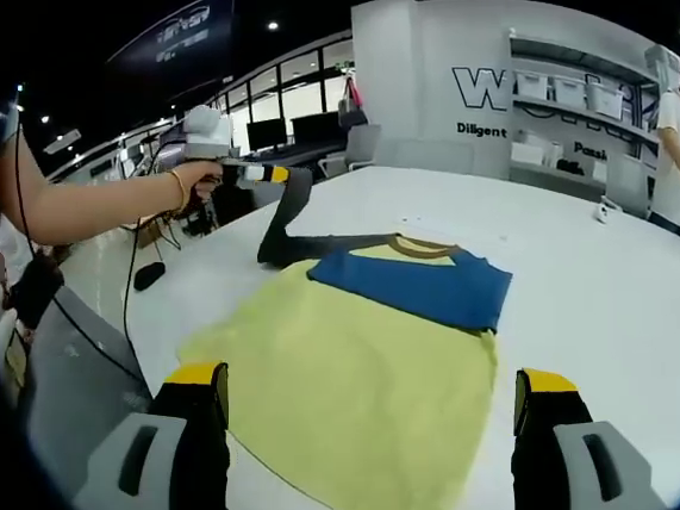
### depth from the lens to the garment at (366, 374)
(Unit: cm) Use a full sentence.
The distance between the lens and the garment at (366, 374) is 23.8 centimetres.

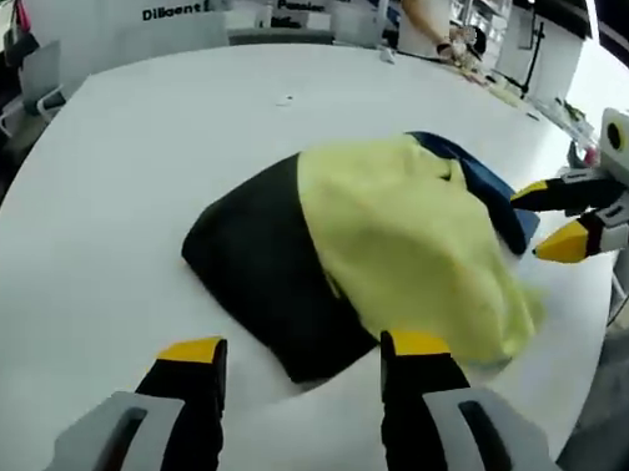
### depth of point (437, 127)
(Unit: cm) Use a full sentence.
The distance between the lens and point (437, 127) is 41.8 centimetres.

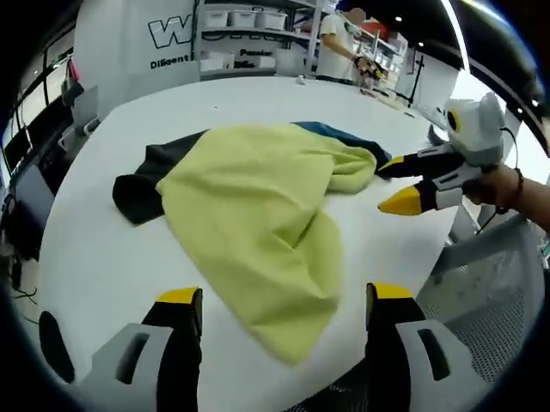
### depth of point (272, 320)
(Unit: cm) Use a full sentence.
The distance between the lens and point (272, 320) is 13.1 centimetres.

